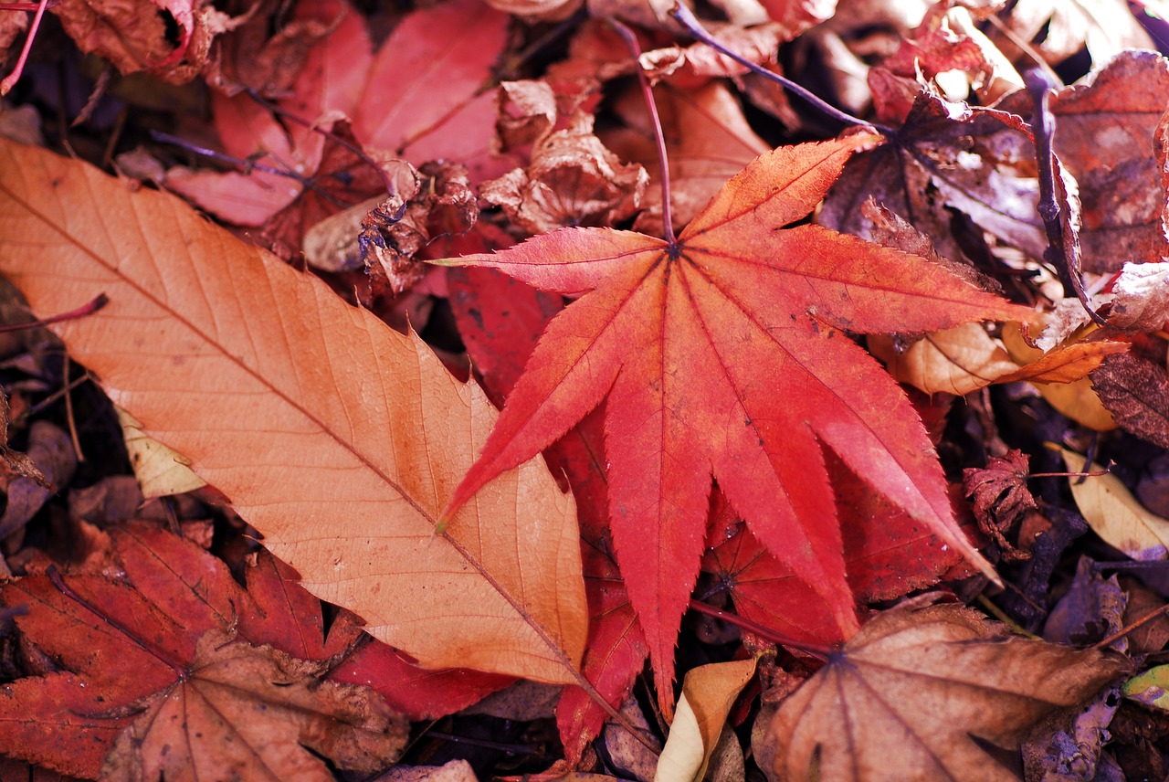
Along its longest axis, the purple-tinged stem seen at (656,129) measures 28 mm.
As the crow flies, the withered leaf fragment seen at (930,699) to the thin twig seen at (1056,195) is 63 mm.
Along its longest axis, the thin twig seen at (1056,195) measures 31 mm.
